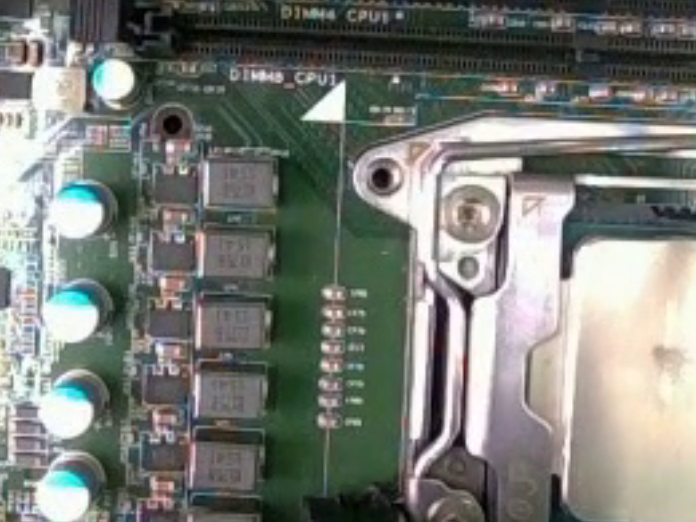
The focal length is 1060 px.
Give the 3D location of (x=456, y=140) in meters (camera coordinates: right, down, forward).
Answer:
(0.016, -0.018, 0.158)

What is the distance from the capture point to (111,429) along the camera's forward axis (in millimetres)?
162

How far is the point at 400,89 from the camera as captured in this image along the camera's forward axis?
0.159 m

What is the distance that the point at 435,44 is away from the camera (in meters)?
0.159

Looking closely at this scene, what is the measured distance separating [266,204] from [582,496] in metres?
0.063

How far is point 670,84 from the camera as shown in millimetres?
160

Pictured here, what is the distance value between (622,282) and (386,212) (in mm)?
36

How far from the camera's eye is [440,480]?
16.1 cm

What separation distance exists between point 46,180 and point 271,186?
3.5 cm

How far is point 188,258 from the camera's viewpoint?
15.8 centimetres

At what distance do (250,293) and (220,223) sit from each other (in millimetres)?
11

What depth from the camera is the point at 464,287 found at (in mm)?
158

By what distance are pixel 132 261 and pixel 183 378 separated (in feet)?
0.063

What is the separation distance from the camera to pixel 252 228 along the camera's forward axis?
15.6cm

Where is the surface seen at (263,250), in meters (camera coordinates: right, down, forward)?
(-0.012, -0.002, 0.154)

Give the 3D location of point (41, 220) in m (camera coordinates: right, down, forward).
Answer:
(-0.046, -0.006, 0.158)

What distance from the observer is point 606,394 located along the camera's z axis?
158mm
